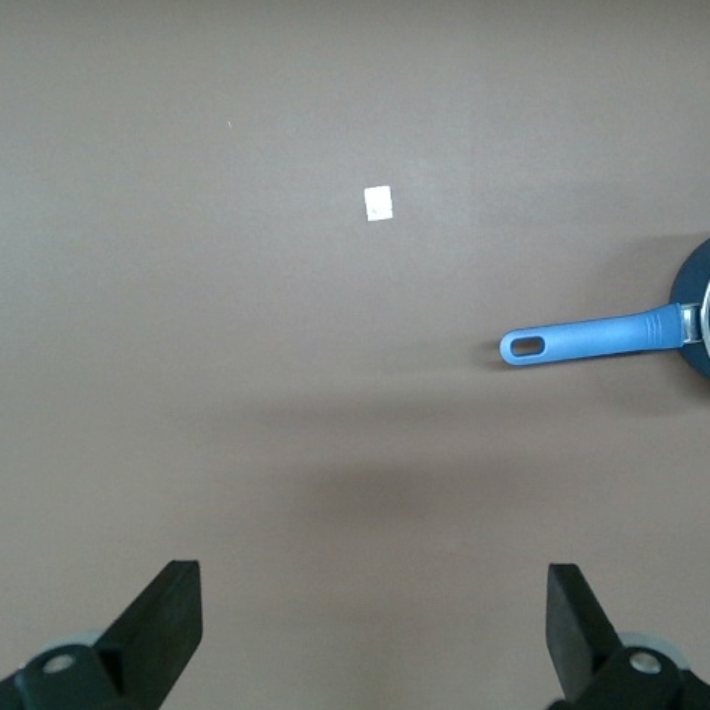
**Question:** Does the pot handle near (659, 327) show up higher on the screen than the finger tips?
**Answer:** yes

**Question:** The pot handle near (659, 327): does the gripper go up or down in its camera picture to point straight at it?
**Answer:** up

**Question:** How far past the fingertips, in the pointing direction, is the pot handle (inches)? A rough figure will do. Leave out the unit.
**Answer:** 13

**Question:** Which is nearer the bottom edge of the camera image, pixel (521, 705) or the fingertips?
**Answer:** pixel (521, 705)

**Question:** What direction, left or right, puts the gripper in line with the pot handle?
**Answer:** right

